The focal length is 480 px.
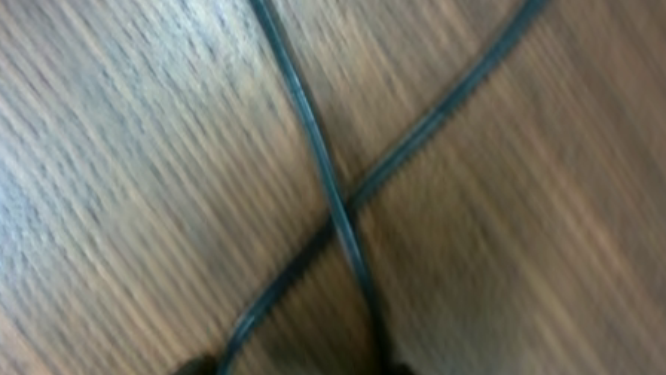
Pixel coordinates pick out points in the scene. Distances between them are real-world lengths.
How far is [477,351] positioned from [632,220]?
0.136 feet

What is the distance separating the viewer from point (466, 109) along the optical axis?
0.095 meters

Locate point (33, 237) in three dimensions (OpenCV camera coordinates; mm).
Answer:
(-58, 10, 90)

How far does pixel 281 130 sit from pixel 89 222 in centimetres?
4.1

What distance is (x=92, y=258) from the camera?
9.1cm

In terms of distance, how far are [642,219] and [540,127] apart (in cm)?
3.0

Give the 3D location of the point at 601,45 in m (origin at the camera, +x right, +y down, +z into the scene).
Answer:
(0.051, -0.027, 0.096)

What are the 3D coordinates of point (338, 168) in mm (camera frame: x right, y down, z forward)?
(1, -3, 94)

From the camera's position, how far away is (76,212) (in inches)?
3.53

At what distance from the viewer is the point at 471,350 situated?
101 millimetres

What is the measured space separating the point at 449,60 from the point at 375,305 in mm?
50

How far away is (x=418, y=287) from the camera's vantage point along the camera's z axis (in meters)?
0.099

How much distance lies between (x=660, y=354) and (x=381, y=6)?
0.095 meters

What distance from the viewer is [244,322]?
3.76 inches

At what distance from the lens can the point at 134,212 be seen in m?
0.091

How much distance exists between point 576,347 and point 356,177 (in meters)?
0.060

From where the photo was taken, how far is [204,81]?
0.089 m

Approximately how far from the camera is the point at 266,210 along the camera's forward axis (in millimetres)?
93
